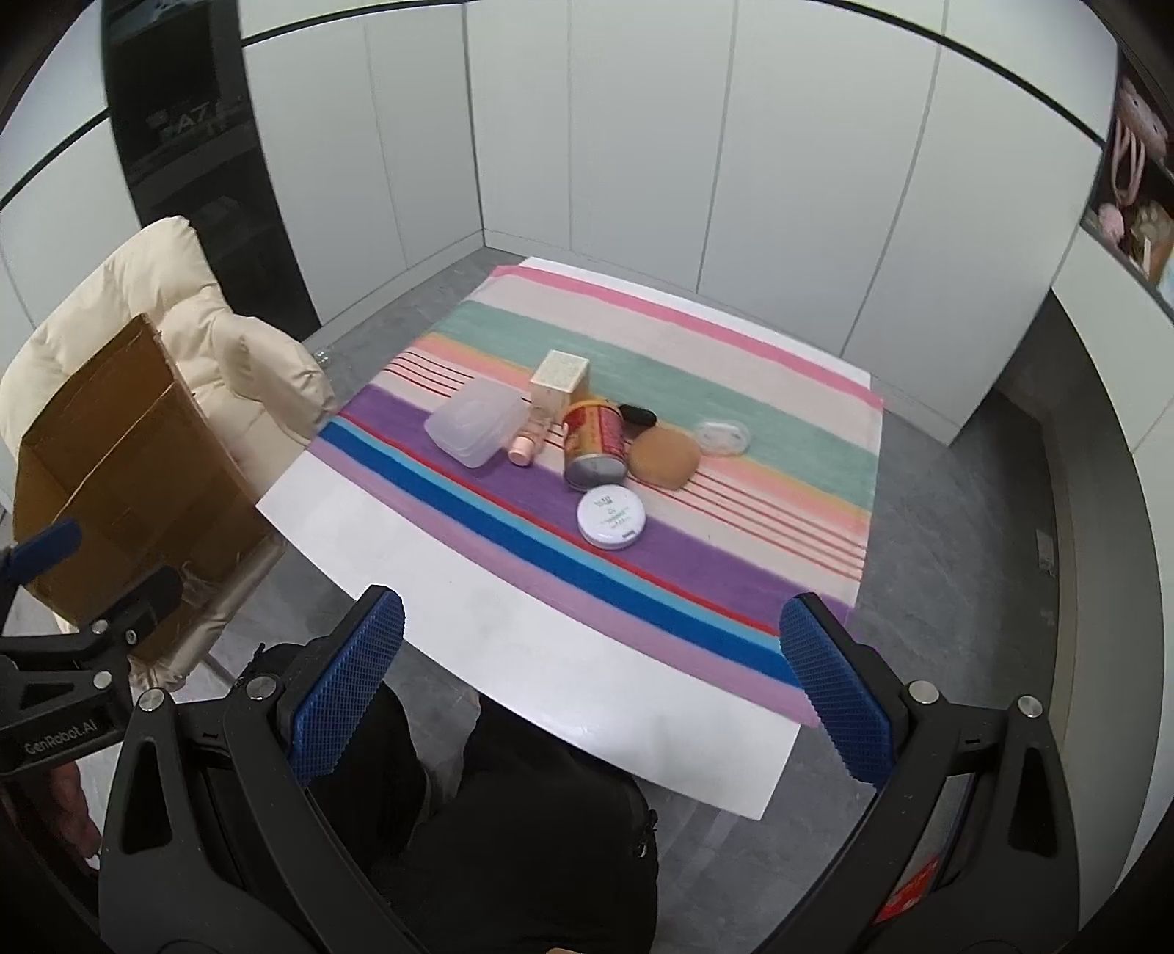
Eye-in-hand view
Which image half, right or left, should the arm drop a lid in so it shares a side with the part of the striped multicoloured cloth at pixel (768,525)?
right
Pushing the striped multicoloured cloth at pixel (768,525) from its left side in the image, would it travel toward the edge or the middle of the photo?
the edge
